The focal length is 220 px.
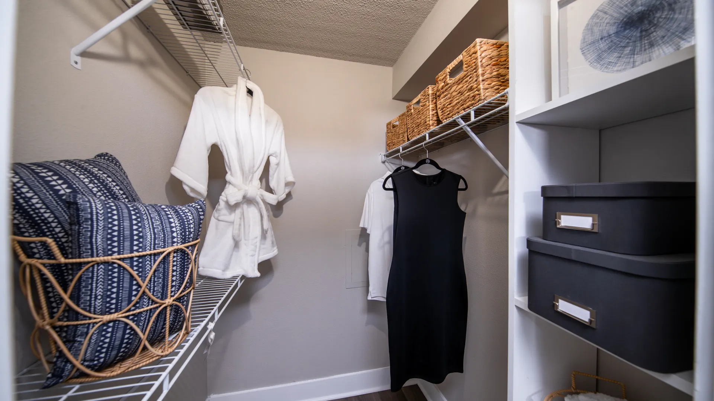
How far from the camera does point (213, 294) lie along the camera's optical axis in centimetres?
103

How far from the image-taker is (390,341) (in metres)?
1.21

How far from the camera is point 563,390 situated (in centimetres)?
64

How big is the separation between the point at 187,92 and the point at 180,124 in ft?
0.75

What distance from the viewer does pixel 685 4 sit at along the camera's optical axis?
0.40 m

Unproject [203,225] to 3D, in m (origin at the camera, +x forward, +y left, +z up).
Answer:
(1.47, 1.01, -0.17)

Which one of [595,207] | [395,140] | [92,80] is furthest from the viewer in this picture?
[395,140]

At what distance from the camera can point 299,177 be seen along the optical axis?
1.61m

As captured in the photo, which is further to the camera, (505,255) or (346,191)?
(346,191)

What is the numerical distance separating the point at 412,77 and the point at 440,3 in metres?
0.39

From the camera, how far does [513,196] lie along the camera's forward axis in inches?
25.1

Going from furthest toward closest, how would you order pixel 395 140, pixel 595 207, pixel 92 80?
1. pixel 395 140
2. pixel 92 80
3. pixel 595 207

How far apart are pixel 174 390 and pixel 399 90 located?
6.99 feet

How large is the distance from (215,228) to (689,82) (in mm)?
1435

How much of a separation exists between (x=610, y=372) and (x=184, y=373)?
68.5 inches

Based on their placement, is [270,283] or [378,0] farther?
[270,283]

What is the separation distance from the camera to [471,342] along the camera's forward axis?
1255mm

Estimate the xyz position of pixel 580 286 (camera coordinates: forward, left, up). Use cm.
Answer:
(48, -48, -18)

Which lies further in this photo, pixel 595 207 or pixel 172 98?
pixel 172 98

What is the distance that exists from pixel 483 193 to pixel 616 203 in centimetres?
74

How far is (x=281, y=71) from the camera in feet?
5.18

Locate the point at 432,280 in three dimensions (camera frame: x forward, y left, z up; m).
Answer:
(1.16, -0.39, -0.41)

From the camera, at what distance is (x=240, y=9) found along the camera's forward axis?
1216 mm
